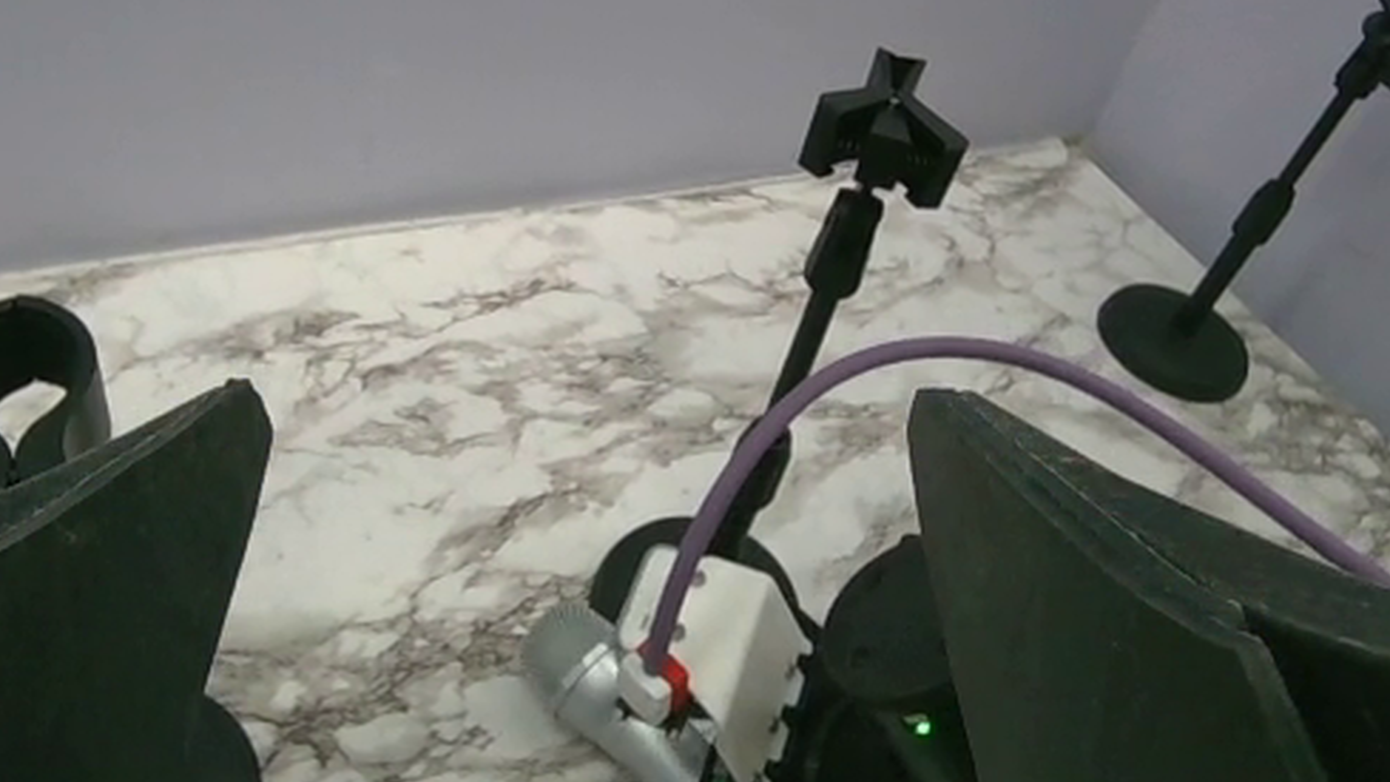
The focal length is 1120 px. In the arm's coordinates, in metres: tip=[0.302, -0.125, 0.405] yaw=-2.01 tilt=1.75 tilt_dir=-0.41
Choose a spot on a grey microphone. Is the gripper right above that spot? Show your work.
Grey microphone: pixel (567, 658)
Where the gripper would land: below the picture
Gap right in the picture ≈ 0.025 m
Gap up in the picture ≈ 0.099 m
Picture right, in the arm's axes = (cos(yaw), sin(yaw)) = (cos(-2.01), sin(-2.01)) = (-0.425, -0.905)
Picture up, in the arm's axes = (-sin(yaw), cos(yaw)) = (0.905, -0.425)
Move = gap right × picture right + gap up × picture up = 0.025 × (-0.425, -0.905) + 0.099 × (0.905, -0.425) = (0.079, -0.065) m
New position = tip + move = (0.302, -0.125) + (0.079, -0.065) = (0.381, -0.190) m
Length of the move = √(0.079² + (-0.065)²) = 0.102 m
Lined up (within 0.02 m)? 0.102 ≥ 0.02, so no
